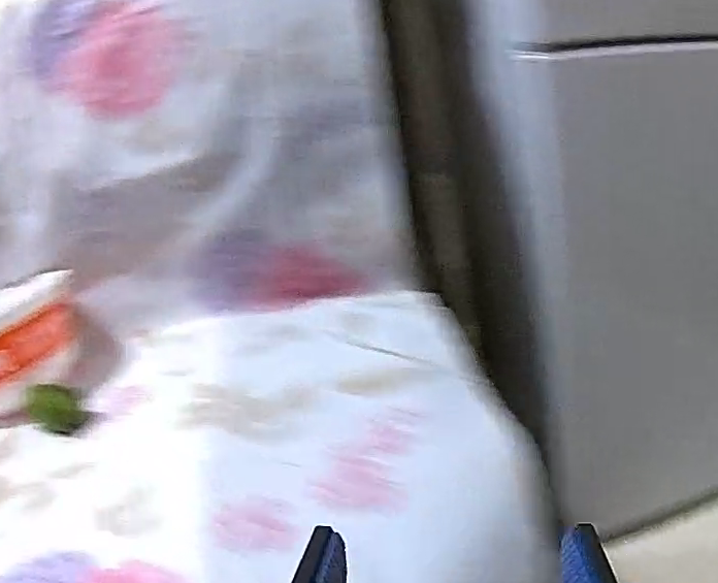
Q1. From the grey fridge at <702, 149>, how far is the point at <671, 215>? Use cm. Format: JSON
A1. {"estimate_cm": 7.2}

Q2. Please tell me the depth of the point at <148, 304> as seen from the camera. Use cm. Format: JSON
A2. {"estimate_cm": 55.1}

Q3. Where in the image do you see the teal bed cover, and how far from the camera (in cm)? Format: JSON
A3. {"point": null, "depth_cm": null}

